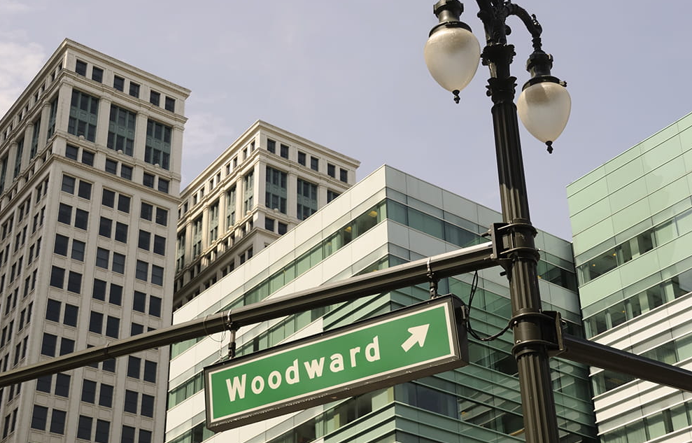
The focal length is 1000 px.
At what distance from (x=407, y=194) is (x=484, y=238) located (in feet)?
14.8

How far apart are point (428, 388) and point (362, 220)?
28.0 feet

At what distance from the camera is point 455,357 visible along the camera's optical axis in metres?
6.88

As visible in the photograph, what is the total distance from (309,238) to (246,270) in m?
5.01

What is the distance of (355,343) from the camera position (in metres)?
7.36

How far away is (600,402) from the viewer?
45.5 meters

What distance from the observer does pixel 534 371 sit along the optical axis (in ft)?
22.6

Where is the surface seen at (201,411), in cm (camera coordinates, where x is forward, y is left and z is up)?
(4787, 689, -910)

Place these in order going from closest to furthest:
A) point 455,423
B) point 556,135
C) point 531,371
point 531,371, point 556,135, point 455,423

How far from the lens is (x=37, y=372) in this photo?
872cm

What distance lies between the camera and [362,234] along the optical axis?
1760 inches

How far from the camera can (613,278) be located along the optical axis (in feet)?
155

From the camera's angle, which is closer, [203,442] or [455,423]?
[455,423]

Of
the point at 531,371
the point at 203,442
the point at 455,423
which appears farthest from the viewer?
the point at 203,442

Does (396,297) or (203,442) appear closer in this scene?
(396,297)

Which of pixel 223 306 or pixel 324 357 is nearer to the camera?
pixel 324 357

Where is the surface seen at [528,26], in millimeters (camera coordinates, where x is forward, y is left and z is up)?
(9186, -1676, 1791)

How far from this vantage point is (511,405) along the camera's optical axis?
4269 cm

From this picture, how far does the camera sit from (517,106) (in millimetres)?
8199

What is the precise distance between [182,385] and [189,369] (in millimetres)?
930

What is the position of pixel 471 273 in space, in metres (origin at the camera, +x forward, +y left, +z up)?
(45.51, -5.70, -2.39)

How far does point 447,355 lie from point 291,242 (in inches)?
1673

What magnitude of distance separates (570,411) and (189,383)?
62.1 feet
